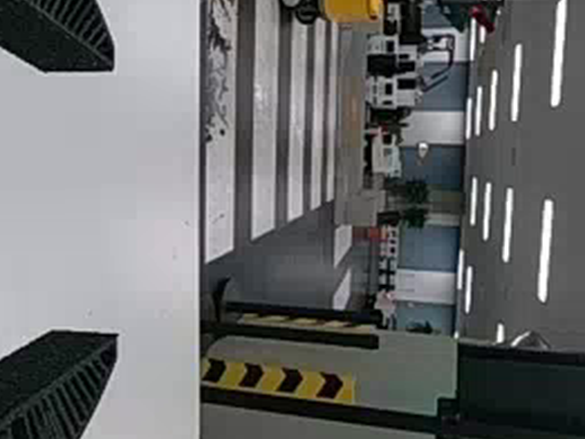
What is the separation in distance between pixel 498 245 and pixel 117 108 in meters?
9.346

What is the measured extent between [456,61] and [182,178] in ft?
38.358

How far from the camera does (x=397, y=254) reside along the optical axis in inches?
482.27

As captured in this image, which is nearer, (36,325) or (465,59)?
(36,325)

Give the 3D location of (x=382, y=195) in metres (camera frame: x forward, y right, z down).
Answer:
(8.149, 1.500, -0.403)

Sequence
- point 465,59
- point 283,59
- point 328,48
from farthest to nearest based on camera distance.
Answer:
point 465,59 > point 328,48 > point 283,59

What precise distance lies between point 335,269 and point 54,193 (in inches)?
263.54

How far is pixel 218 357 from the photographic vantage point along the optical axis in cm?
244.3

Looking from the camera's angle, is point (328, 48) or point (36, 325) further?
point (328, 48)

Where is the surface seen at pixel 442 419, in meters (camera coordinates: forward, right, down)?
(1.366, 0.417, 0.556)

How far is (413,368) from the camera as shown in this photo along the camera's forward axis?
239.9 centimetres

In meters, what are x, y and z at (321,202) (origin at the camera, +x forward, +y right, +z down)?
(5.596, 0.334, -0.199)

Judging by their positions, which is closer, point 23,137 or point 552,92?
point 23,137

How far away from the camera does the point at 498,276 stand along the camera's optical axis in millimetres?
8687

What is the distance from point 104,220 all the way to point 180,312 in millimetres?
188

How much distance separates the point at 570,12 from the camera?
17.489ft

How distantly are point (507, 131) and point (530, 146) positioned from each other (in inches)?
68.82

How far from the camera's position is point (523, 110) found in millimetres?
7390

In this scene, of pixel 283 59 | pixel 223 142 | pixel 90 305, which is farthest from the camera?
pixel 283 59

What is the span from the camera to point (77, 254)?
38.7 cm

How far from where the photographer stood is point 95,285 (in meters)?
0.413

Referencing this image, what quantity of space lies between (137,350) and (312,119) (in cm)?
452.8

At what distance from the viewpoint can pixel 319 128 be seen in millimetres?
5230
